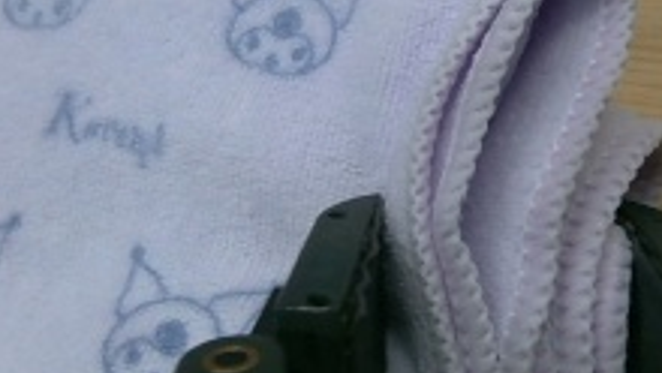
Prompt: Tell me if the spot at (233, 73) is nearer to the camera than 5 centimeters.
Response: No.

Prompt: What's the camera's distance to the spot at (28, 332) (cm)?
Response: 11.8 centimeters.

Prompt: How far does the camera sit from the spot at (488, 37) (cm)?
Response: 7.4 centimeters.

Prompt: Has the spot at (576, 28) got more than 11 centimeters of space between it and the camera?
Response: No.

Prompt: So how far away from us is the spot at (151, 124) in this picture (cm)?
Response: 12.0 centimeters.

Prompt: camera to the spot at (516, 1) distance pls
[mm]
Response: 73 millimeters.

